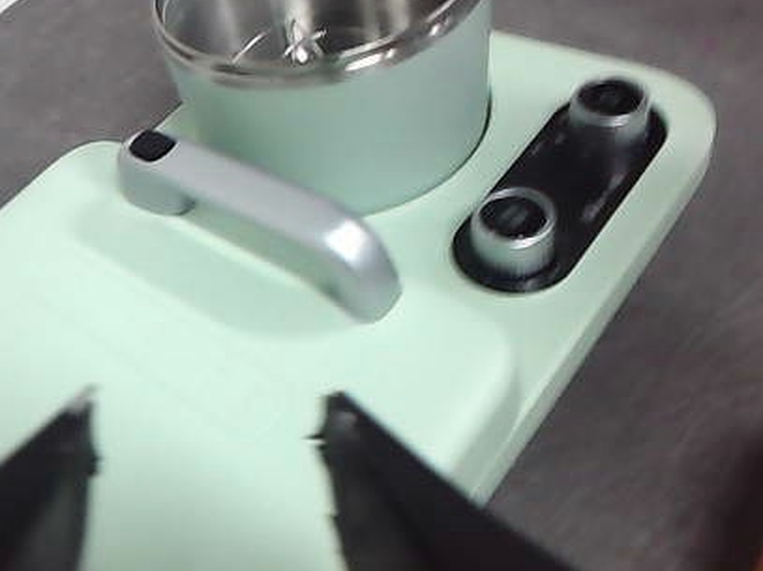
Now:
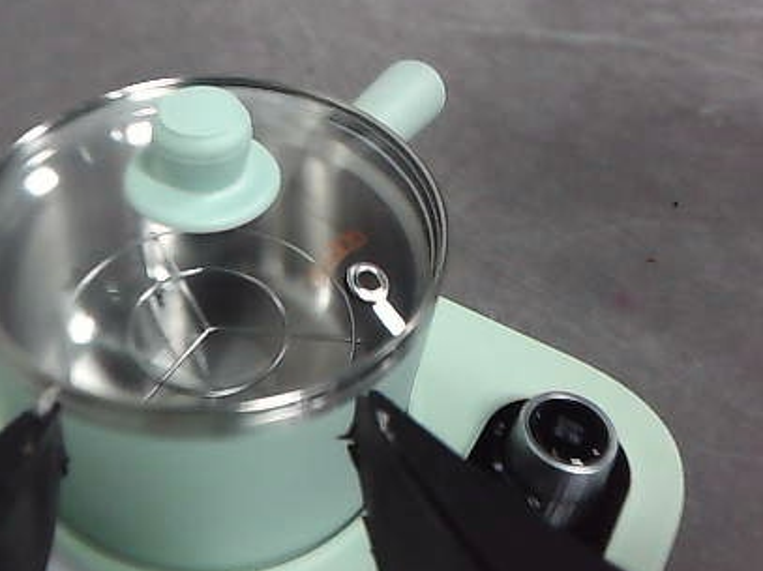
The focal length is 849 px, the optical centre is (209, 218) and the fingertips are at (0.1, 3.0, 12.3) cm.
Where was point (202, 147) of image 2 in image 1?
out of view
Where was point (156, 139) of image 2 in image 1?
out of view
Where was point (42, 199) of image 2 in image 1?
out of view
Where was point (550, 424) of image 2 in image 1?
[597, 93]
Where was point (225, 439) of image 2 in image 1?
[335, 83]
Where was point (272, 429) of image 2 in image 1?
[363, 73]
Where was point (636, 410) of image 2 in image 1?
[679, 87]
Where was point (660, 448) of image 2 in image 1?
[695, 111]
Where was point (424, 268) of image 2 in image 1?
out of view
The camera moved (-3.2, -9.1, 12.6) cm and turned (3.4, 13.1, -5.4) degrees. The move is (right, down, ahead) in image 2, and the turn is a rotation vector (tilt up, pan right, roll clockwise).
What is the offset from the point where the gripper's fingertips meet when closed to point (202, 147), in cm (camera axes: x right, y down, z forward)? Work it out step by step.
In image 1: out of view, so can't triangulate
Depth ≈ 24.9 cm
Right of the camera = (x − centre x) × depth / focal length = (202 − 209) × 24.9 / 849 = -0.2 cm
Down from the camera = (y − centre y) × depth / focal length = (147 − 218) × 24.9 / 849 = -2.1 cm
From the fingertips = (right, down, depth) − fingertips = (-0.2, -2.1, 24.9) − (0.1, 3.0, 12.3) = (-0.3, -5.1, 12.6) cm
If I closed now, would that point be between the fingertips? no
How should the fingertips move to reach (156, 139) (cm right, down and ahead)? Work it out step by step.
In image 1: out of view, so can't triangulate
Depth ≈ 25.7 cm
Right of the camera = (x − centre x) × depth / focal length = (156 − 209) × 25.7 / 849 = -1.6 cm
Down from the camera = (y − centre y) × depth / focal length = (139 − 218) × 25.7 / 849 = -2.4 cm
From the fingertips = (right, down, depth) − fingertips = (-1.6, -2.4, 25.7) − (0.1, 3.0, 12.3) = (-1.7, -5.4, 13.4) cm
If I closed now, would that point be between the fingertips? no
